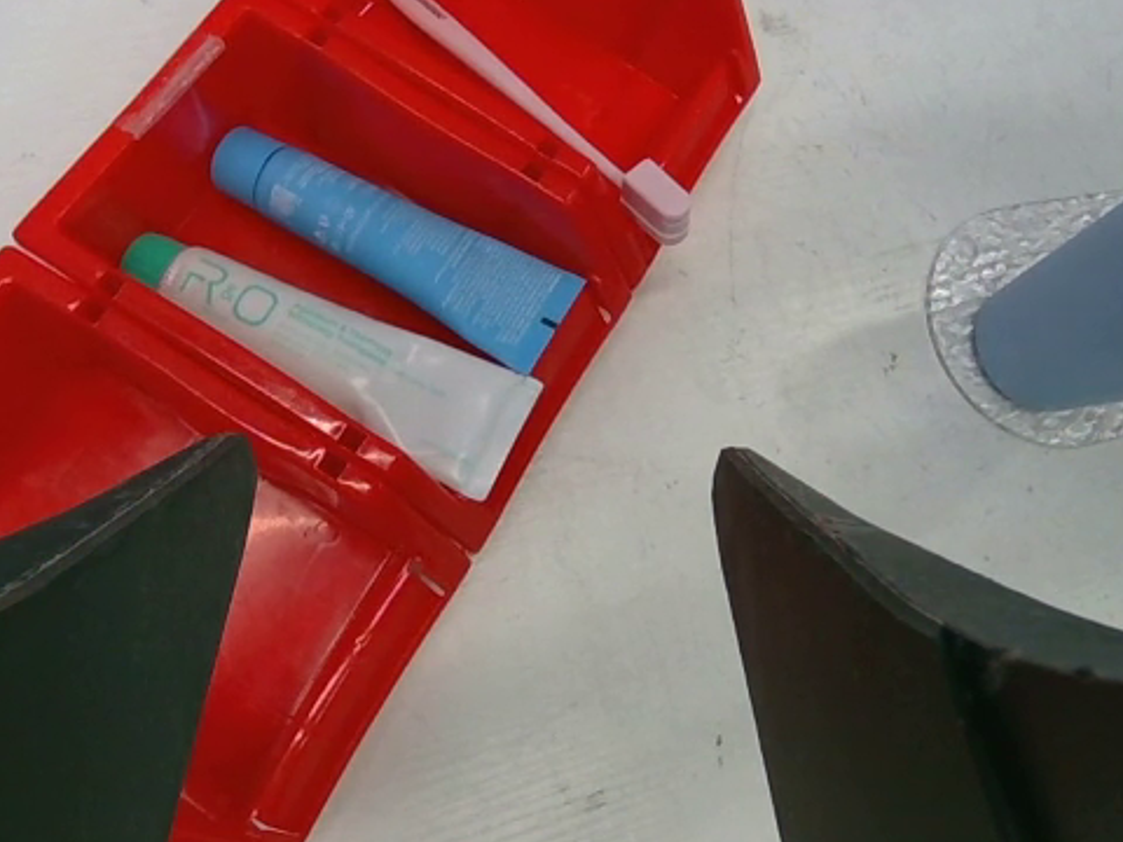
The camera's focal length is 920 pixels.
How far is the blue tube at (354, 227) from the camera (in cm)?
35.3
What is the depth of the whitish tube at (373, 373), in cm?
33.4
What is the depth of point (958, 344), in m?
0.417
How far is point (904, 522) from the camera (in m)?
0.391
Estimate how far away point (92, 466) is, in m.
0.337
